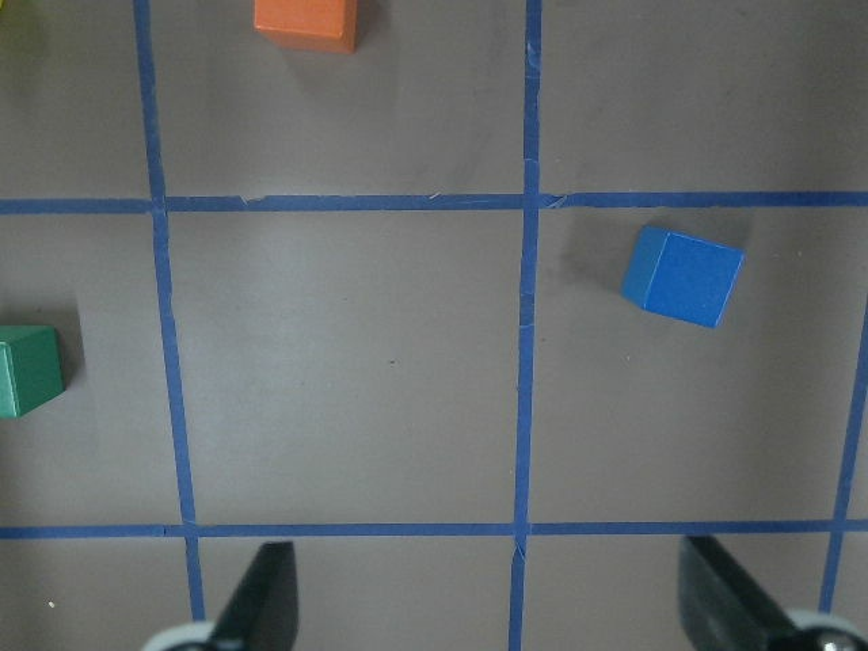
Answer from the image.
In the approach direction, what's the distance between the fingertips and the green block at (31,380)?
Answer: About 24.8 cm.
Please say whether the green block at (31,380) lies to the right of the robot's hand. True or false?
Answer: false
